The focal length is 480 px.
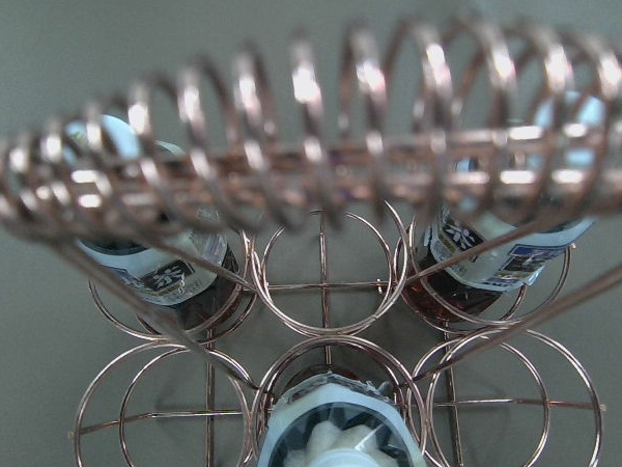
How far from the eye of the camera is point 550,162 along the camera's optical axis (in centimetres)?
12.3

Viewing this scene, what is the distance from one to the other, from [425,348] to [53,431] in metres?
0.28

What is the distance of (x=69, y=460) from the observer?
1.098 ft

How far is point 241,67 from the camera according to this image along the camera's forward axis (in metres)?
0.42

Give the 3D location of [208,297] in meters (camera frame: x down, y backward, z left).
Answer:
(0.038, -0.283, 0.060)

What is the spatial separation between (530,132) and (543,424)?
0.922ft

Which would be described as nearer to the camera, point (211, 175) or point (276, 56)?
point (211, 175)

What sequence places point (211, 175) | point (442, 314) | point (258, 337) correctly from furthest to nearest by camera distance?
point (258, 337), point (442, 314), point (211, 175)

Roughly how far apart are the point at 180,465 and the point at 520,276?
0.844ft

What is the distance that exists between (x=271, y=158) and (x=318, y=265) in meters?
0.25

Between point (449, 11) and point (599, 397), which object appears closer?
point (599, 397)

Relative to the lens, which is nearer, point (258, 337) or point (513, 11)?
point (258, 337)

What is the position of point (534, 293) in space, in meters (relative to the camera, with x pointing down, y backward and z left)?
(0.045, -0.365, -0.169)

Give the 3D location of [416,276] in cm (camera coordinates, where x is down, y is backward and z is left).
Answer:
(2.6, -29.5, -6.4)

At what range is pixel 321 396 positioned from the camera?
187mm

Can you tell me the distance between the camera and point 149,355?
35.5 cm

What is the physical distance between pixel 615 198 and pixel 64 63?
0.45 meters

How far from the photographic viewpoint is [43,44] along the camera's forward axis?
1.422ft

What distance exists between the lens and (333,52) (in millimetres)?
427

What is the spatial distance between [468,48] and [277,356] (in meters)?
0.31

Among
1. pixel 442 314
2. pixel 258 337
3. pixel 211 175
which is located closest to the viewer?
pixel 211 175

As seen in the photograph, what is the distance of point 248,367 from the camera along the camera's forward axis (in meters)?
0.35

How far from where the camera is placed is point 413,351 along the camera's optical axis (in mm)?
356
